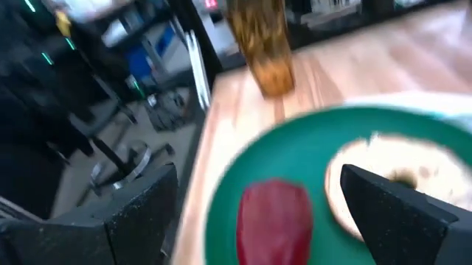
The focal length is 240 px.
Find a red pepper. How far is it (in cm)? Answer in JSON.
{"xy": [274, 228], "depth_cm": 17.3}
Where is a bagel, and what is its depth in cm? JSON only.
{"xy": [405, 159], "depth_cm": 21.2}
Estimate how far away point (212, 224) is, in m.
0.228
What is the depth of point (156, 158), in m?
1.965
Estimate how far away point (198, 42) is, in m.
0.513
